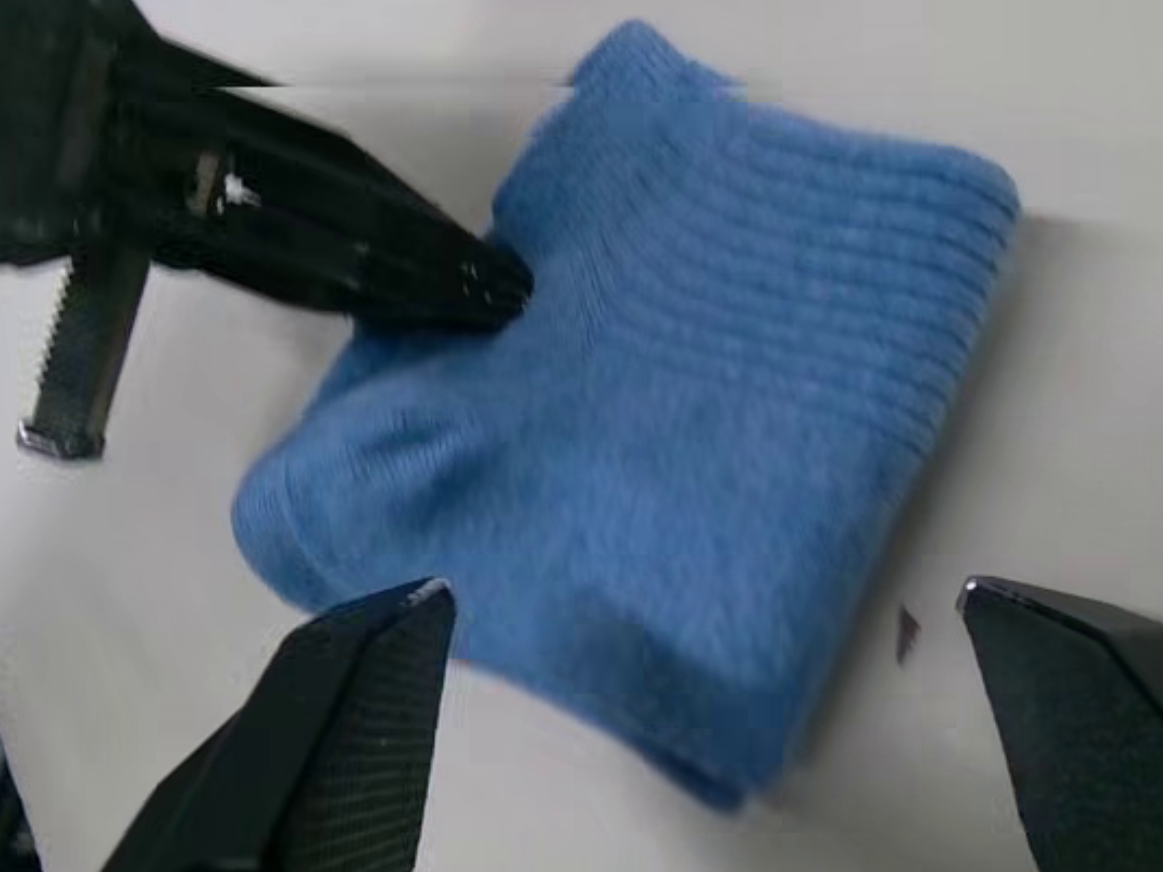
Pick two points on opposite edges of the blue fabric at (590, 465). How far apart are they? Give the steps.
Actual size ≈ 9.6 cm
Edge pixels: (493, 669), (763, 106)
Size in the image = √((763 − 493)² + (669 − 106)²) = 624 px
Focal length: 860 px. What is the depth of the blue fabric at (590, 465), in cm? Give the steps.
Distance from the camera = focal length × actual size ÷ size in the image = 860 × 9.6 ÷ 624 = 13.2 cm
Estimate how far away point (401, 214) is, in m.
0.15
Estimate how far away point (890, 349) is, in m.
0.11
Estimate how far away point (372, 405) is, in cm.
15.3
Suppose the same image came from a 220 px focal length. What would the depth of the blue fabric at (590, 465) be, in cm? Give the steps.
Distance from the camera = focal length × actual size ÷ size in the image = 220 × 9.6 ÷ 624 = 3.4 cm
